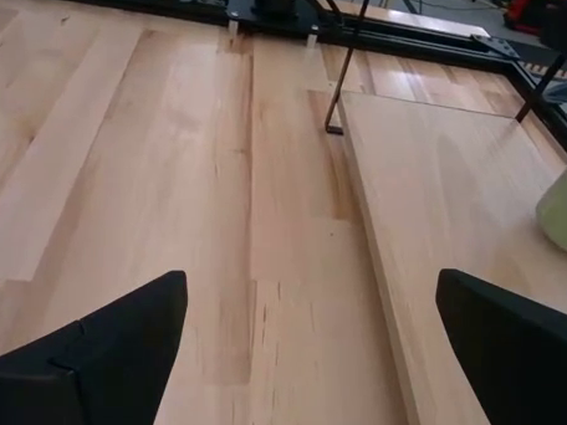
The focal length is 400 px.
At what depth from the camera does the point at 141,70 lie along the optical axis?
1.426 feet

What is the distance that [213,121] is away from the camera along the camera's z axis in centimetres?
39.8

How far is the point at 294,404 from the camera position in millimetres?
231

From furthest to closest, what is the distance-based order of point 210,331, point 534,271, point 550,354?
point 534,271 > point 210,331 > point 550,354

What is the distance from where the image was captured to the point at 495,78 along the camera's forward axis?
611 mm

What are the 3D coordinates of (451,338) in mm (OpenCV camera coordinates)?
(42, 31, 99)

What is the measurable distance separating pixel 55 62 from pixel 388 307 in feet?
1.332

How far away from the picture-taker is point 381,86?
0.519 m

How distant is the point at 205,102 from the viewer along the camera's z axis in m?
0.419

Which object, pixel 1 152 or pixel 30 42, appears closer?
pixel 1 152

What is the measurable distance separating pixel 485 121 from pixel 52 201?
0.405 meters

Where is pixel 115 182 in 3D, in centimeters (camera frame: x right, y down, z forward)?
(-13.5, -2.4, 32.0)

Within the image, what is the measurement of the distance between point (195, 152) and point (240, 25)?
266 millimetres

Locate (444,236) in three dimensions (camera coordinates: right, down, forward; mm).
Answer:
(114, 17, 286)

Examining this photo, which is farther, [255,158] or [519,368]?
[255,158]

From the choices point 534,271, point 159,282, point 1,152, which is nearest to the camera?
point 159,282

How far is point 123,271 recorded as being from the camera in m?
0.267

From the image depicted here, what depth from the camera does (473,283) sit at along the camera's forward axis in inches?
3.64

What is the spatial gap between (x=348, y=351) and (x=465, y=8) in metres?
3.997

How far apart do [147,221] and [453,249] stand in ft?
0.725

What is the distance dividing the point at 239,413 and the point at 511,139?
357 mm

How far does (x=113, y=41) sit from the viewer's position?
465 millimetres

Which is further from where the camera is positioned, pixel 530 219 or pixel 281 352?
pixel 530 219
